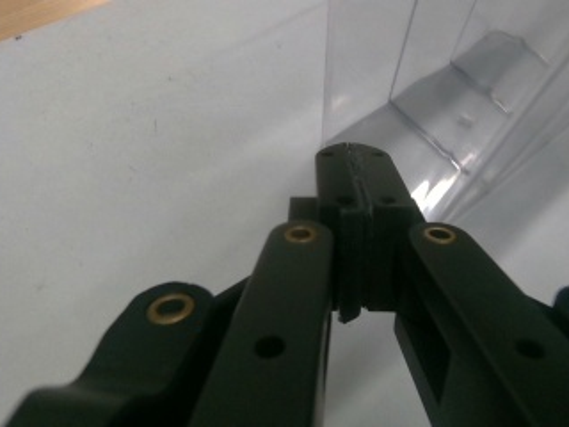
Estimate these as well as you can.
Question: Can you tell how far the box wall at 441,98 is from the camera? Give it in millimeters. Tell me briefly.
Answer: Estimated at 169 millimetres.

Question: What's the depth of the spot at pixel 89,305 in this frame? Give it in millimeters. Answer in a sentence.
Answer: It's roughly 135 millimetres from the lens.

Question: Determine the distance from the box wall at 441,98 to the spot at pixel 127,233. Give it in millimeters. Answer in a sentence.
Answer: I'd say 144 millimetres.

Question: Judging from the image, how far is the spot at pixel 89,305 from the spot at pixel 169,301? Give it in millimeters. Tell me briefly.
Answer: Somewhere around 81 millimetres.

